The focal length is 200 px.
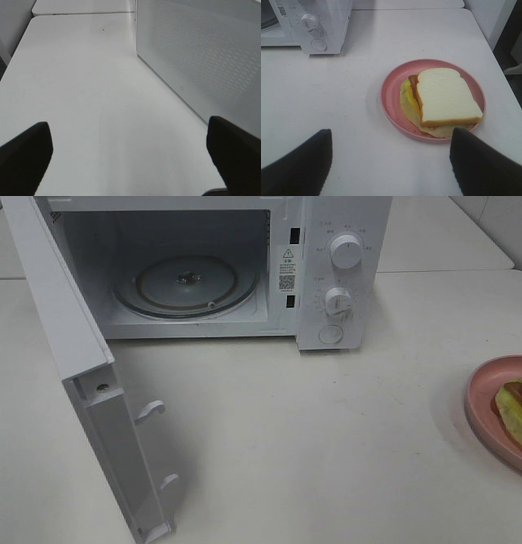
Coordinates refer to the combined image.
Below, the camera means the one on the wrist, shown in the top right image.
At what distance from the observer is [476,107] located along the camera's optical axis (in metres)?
0.367

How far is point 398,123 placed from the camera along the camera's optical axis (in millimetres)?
398

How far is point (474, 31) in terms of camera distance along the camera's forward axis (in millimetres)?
608

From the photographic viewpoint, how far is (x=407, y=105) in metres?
0.405

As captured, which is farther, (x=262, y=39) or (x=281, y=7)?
(x=262, y=39)

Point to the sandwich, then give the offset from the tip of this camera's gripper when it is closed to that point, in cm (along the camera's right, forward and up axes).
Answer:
(447,100), offset (10.2, 25.6, 1.3)

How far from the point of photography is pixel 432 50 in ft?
1.810

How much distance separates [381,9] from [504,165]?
0.693 meters

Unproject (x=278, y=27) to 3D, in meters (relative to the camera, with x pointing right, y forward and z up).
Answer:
(-0.276, 0.501, 0.153)

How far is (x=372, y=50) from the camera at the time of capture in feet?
1.818

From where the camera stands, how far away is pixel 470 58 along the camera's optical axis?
53.0 centimetres

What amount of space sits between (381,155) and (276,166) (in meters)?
0.302

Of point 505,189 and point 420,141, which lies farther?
point 420,141

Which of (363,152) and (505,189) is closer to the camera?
(505,189)

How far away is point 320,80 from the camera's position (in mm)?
485

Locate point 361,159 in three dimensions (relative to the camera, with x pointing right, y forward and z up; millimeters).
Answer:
(-53, 361, -123)

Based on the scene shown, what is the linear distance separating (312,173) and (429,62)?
1.384ft

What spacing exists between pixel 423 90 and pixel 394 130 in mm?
97
